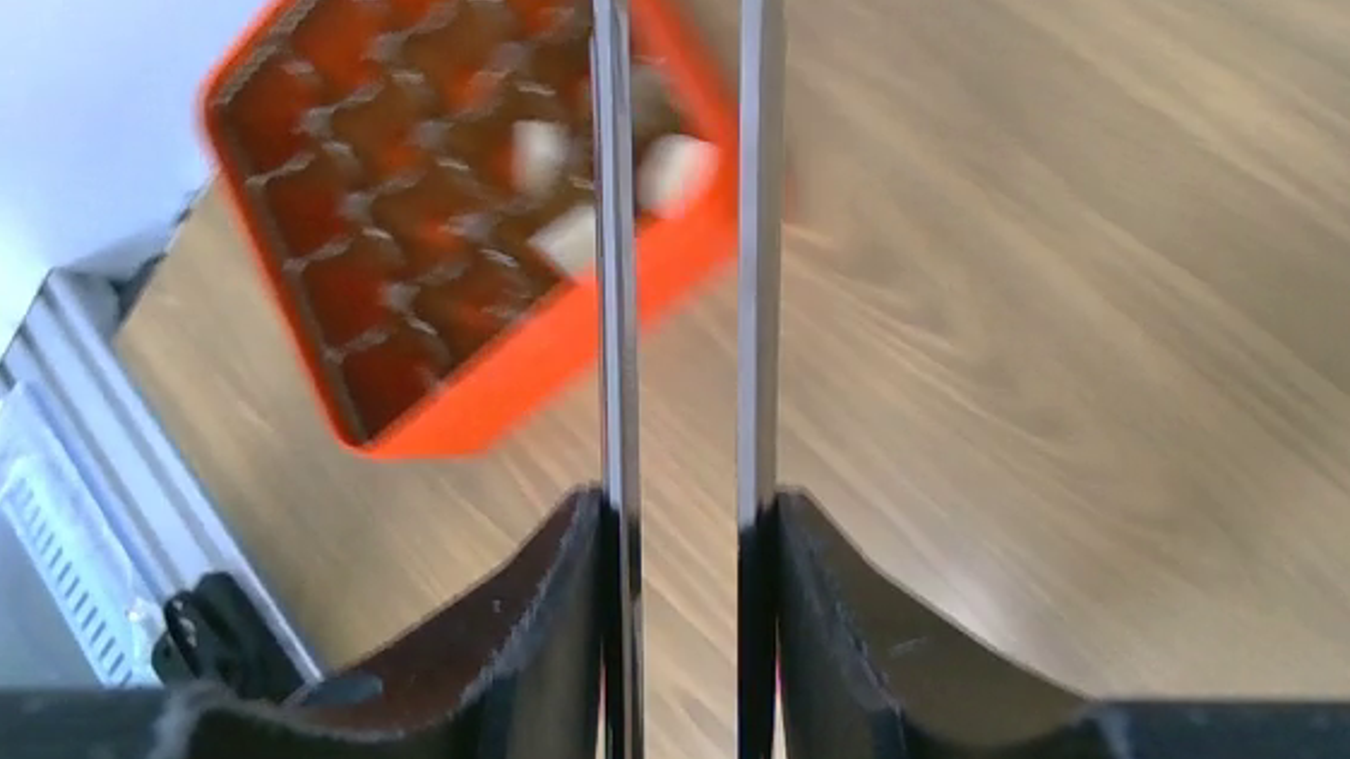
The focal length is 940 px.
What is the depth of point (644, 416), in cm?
35.4
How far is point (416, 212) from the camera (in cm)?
36.8
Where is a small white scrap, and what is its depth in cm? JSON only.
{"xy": [676, 166], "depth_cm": 30.8}
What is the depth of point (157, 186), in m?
0.499
